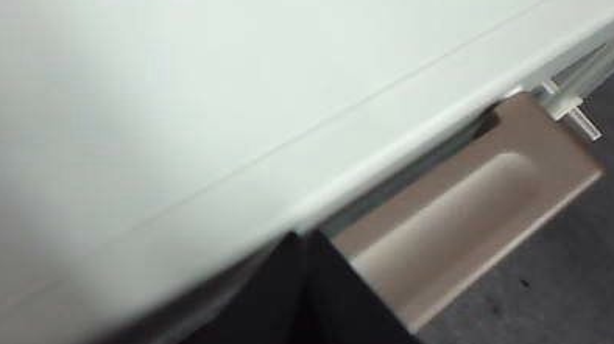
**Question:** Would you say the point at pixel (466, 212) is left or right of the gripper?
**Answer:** Right.

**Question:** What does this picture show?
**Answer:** It shows a close, slightly blurred view of dark gripper tips near the edge of a white surface and a brownish-pink recessed piece, with a grey floor below.

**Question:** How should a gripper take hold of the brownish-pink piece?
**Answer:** Grip its edge gently, without scraping the white surface.

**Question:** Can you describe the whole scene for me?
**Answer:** A smooth white surface with a straight edge runs diagonally across the view, with a brownish-pink piece that has a long recess sitting beside it. A dark grey floor shows at the lower right, along with some pale rod-like parts near the right edge. The dark tips of the gripper are at the bottom, and the picture is somewhat blurry.

